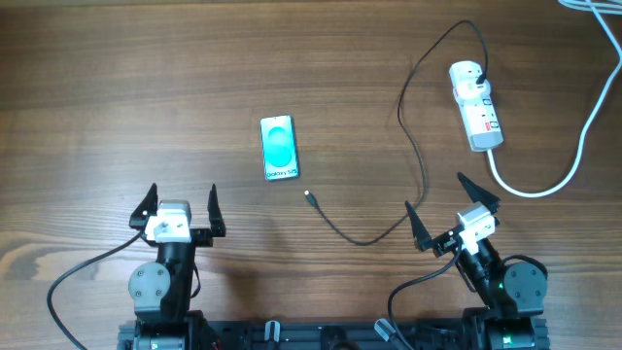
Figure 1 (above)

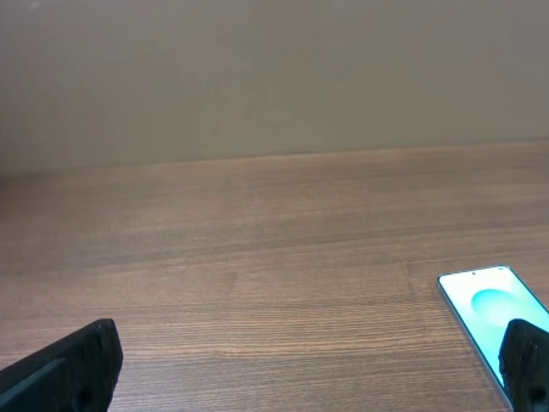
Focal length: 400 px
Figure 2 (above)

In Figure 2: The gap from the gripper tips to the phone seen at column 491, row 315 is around 26.1 cm.
